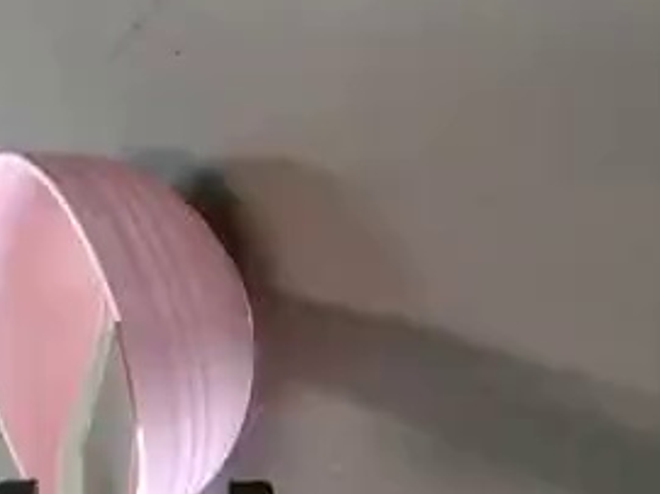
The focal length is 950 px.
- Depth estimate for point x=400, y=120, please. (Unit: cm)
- The estimated depth of point x=400, y=120 from the camera is 21.6cm.
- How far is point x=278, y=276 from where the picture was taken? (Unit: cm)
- Measured from the camera, point x=278, y=276 is 26.5cm away.
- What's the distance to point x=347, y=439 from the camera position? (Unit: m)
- Point x=347, y=439 lies at roughly 0.259m from the camera.
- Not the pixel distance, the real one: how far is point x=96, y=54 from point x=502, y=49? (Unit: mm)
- The vector from point x=96, y=54 to point x=502, y=49 has a length of 177mm.
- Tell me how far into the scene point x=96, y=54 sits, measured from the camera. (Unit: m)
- The estimated depth of point x=96, y=54 from the camera is 0.321m.
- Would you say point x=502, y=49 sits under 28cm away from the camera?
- yes
